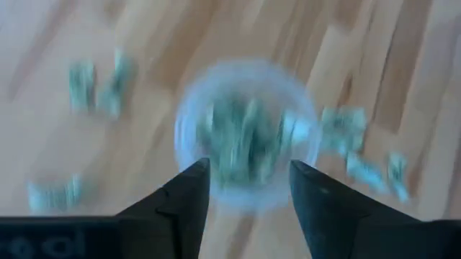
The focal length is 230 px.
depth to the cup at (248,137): 18.7 centimeters.
